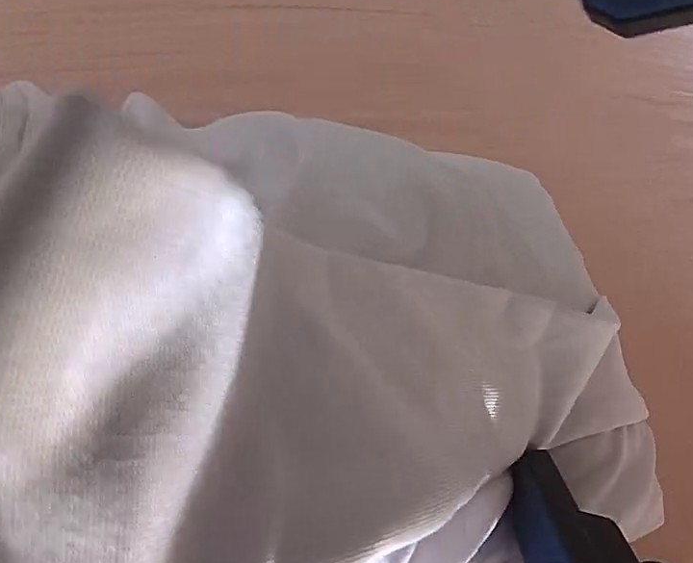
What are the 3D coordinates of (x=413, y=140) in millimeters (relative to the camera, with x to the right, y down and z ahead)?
(31, -67, 278)

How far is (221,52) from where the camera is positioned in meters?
0.311

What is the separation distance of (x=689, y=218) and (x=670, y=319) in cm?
8.2

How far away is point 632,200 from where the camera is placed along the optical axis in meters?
0.278

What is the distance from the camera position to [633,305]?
23.0cm

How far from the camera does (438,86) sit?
31.6cm

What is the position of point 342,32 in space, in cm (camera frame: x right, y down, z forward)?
(-0.4, -15.3, 34.4)

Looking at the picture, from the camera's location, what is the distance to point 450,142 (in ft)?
0.923

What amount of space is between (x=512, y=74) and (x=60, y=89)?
260 millimetres

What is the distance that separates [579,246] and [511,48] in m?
0.186

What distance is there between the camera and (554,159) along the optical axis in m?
0.288

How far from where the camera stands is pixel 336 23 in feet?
1.150

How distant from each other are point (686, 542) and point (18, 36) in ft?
1.393

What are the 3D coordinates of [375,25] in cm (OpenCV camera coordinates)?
(1.7, -16.4, 35.6)

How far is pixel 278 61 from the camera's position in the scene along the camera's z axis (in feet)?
1.020

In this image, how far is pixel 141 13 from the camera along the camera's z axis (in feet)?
1.096
